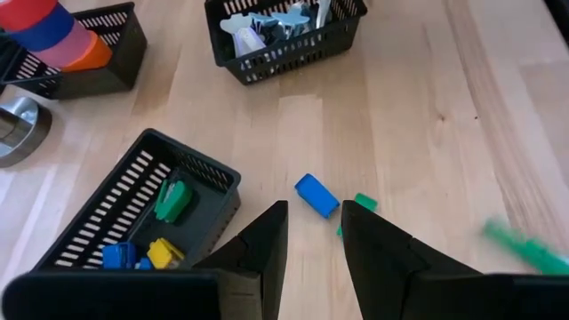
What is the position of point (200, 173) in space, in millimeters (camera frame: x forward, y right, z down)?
(274, -82, 10)

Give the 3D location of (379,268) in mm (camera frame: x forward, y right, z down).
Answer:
(72, 23, 26)

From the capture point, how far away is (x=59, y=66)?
13.20 inches

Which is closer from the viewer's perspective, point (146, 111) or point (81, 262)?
point (81, 262)

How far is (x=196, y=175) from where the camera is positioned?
290mm

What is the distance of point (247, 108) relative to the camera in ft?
1.05

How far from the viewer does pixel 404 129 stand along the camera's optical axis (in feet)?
0.90

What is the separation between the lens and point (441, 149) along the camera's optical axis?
0.26m

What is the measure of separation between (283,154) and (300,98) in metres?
0.07

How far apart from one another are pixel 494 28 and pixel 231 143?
0.999 feet

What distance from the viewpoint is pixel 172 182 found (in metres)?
0.29

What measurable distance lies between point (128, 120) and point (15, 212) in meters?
0.16

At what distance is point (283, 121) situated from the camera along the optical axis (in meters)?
0.30

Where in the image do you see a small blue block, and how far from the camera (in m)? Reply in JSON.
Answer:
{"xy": [317, 196], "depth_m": 0.243}

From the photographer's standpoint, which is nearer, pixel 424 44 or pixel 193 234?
pixel 193 234

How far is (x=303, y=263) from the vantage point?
0.785 feet

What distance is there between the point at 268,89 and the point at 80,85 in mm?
240

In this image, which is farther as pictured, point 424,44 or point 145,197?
point 424,44
